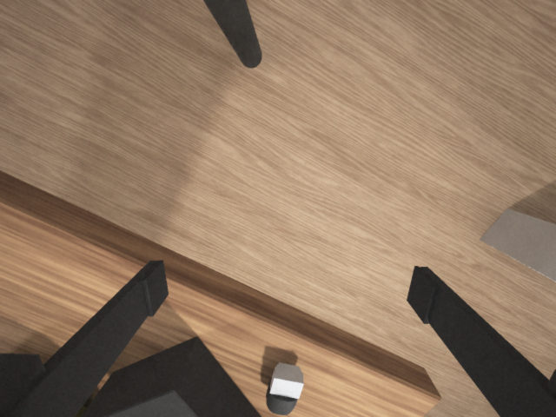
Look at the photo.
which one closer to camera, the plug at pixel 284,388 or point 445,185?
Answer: the plug at pixel 284,388
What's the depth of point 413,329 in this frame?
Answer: 51.2in
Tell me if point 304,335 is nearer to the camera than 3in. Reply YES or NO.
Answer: NO
